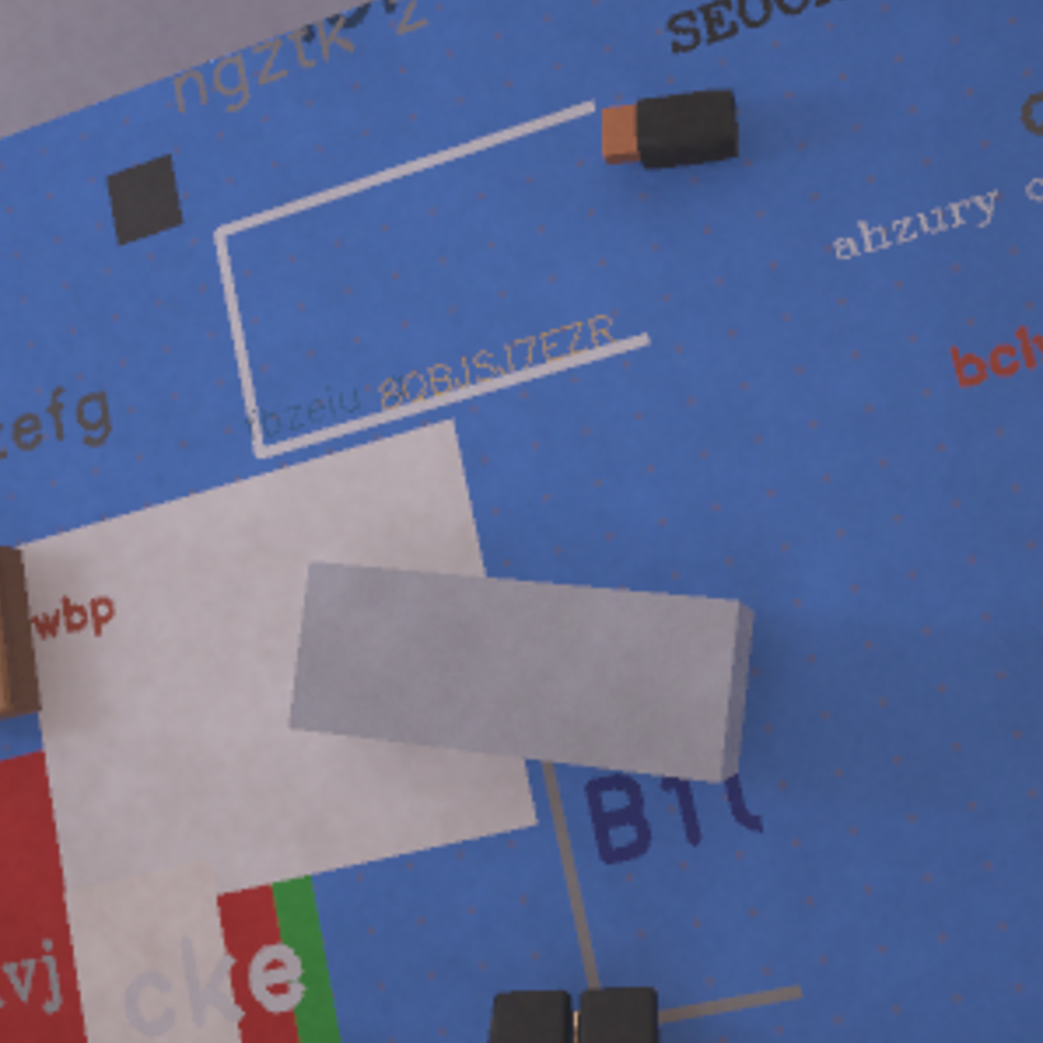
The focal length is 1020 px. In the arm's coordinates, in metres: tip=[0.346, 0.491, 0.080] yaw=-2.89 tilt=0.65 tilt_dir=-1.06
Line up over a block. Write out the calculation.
Block: at (526, 670)
Spot straight below the gripper: (742, 829)
Offset right in the image ≈ -0.043 m
Offset up in the image ≈ 0.040 m
Image right, in the arm's axes = (cos(yaw), sin(yaw)) = (cos(-2.89), sin(-2.89)) = (-0.969, -0.249)
Image up, in the arm's axes = (-sin(yaw), cos(yaw)) = (0.249, -0.969)
Move = offset right * image right + offset up * image up = -0.043 * (-0.969, -0.249) + 0.040 * (0.249, -0.969) = (0.052, -0.028) m
New position = tip + move = (0.346, 0.491) + (0.052, -0.028) = (0.398, 0.463) m
Distance to move = sqrt(0.052^2 + (-0.028)^2) = 0.059 m
Lined up to begin with (within 0.02 m)? 0.059 >= 0.02, so no
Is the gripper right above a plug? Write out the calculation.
Plug: at (673, 131)
Spot straight below the gripper: (742, 829)
Offset right in the image ≈ -0.008 m
Offset up in the image ≈ 0.173 m
Image right, in the arm's axes = (cos(yaw), sin(yaw)) = (cos(-2.89), sin(-2.89)) = (-0.969, -0.249)
Image up, in the arm's axes = (-sin(yaw), cos(yaw)) = (0.249, -0.969)
Move = offset right * image right + offset up * image up = -0.008 * (-0.969, -0.249) + 0.173 * (0.249, -0.969) = (0.051, -0.166) m
New position = tip + move = (0.346, 0.491) + (0.051, -0.166) = (0.397, 0.325) m
Distance to move = sqrt(0.051^2 + (-0.166)^2) = 0.174 m
Lined up (within 0.02 m)? 0.174 >= 0.02, so no
